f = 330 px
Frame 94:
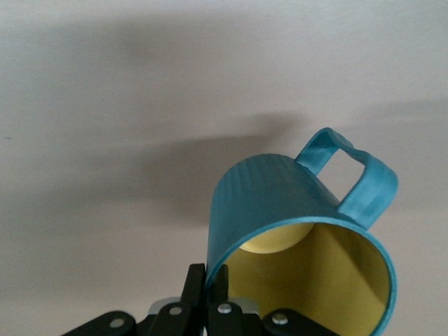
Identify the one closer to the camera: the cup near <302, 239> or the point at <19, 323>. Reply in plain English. Closer: the cup near <302, 239>
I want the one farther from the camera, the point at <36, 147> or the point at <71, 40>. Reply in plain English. The more distant is the point at <36, 147>.
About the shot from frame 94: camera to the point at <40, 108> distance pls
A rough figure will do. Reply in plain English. Roughly 263 millimeters from the viewpoint.
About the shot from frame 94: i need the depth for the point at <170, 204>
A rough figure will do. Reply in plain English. I'd say 297 millimeters.
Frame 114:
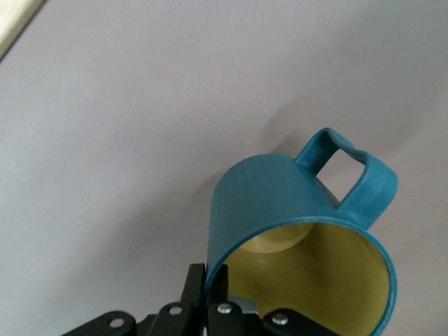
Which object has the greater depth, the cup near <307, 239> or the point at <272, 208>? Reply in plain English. The more distant is the cup near <307, 239>.
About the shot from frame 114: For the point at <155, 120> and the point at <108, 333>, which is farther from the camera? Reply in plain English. Farther: the point at <155, 120>
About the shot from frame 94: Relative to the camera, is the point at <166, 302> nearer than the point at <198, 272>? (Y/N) Y
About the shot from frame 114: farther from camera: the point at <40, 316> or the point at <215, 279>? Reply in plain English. The point at <40, 316> is more distant.
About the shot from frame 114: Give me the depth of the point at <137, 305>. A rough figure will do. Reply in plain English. Estimated at 359 millimeters.
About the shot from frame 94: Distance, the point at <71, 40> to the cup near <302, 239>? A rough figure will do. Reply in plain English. 211 millimeters
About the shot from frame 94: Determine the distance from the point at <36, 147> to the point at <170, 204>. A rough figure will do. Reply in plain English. It comes to 121 millimeters.
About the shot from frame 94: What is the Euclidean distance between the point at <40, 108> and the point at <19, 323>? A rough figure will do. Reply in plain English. It's about 258 millimeters.
